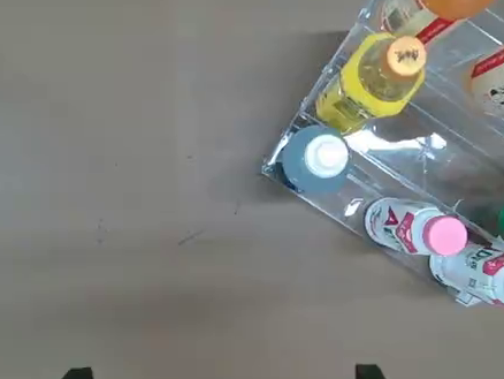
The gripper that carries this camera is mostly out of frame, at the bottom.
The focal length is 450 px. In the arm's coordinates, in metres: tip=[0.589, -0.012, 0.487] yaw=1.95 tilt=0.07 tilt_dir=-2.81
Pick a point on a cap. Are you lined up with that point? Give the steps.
Cap: pixel (444, 233)
Spot straight below the gripper: (247, 236)
Offset right in the image ≈ 0.196 m
Offset up in the image ≈ 0.020 m
Image right, in the arm's axes = (cos(yaw), sin(yaw)) = (cos(1.95), sin(1.95)) = (-0.370, 0.929)
Image up, in the arm's axes = (-sin(yaw), cos(yaw)) = (-0.929, -0.370)
Move = offset right × image right + offset up × image up = 0.196 × (-0.370, 0.929) + 0.020 × (-0.929, -0.370) = (-0.091, 0.175) m
Target = tip + move = (0.589, -0.012) + (-0.091, 0.175) = (0.498, 0.163) m
Distance to move = √((-0.091)² + 0.175²) = 0.197 m
Lined up (within 0.02 m)? 0.197 ≥ 0.02, so no
